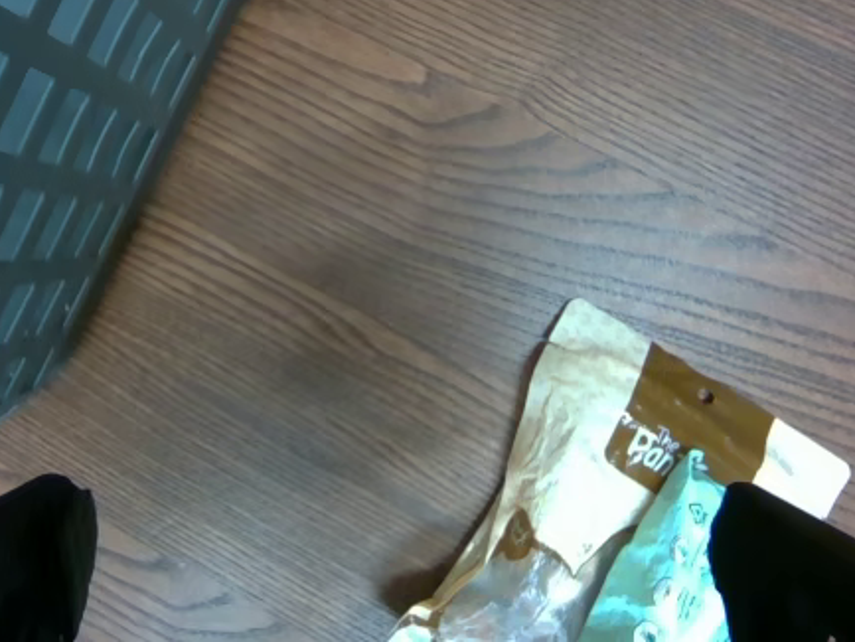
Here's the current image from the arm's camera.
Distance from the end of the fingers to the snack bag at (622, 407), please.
0.222 metres
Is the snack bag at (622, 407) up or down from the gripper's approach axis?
down
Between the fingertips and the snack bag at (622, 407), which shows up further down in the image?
the fingertips
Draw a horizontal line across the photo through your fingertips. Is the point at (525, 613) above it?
no
